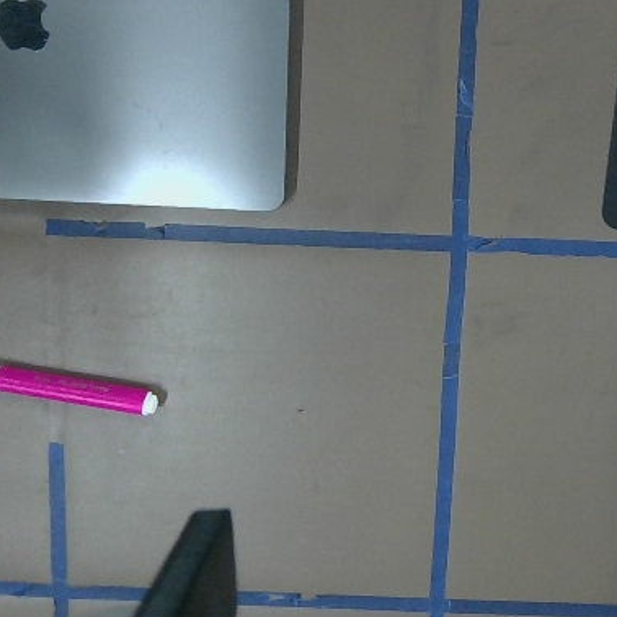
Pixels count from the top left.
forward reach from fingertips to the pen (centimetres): 30.1
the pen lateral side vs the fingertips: left
